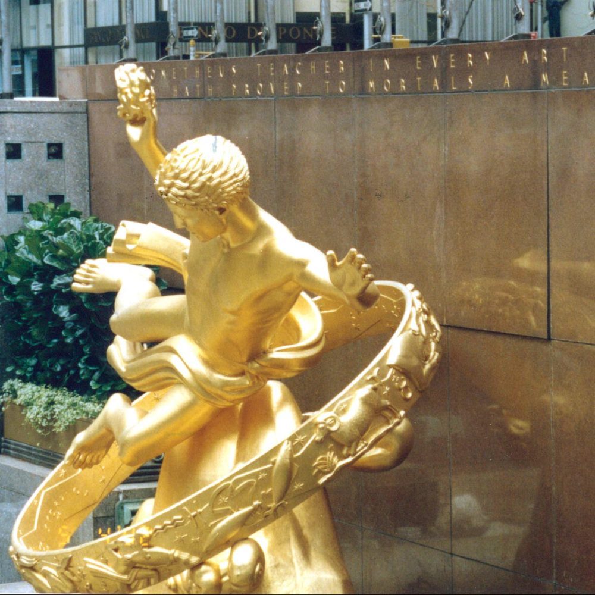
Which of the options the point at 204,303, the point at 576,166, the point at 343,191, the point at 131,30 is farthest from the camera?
the point at 131,30

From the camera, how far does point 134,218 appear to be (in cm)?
1152

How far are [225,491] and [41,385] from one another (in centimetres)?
524

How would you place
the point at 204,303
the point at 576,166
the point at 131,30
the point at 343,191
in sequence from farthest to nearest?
the point at 131,30 > the point at 343,191 > the point at 576,166 > the point at 204,303

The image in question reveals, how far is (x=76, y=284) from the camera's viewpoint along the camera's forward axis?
7.36 metres

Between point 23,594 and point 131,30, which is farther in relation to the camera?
point 131,30

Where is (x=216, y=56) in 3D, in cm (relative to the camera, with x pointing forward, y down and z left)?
(1095, -185, 62)

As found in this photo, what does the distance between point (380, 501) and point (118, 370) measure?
2772 mm

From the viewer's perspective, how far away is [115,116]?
11.6 m

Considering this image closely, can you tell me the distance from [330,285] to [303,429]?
67 centimetres

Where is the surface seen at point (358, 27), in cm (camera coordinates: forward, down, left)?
(1210, -229, -52)

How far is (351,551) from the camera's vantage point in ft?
31.3

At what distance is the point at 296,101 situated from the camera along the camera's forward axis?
970 centimetres

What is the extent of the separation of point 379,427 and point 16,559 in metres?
1.92

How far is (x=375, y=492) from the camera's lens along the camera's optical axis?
9336 millimetres

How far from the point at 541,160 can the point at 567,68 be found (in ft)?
1.77

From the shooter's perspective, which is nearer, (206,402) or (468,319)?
(206,402)

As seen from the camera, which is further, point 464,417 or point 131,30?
point 131,30

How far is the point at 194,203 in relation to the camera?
608 centimetres

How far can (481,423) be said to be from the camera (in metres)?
8.55

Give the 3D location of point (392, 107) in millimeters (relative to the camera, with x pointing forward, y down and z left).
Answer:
(8922, -1191, -598)

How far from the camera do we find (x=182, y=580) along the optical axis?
253 inches

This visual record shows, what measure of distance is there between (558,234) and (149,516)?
281cm
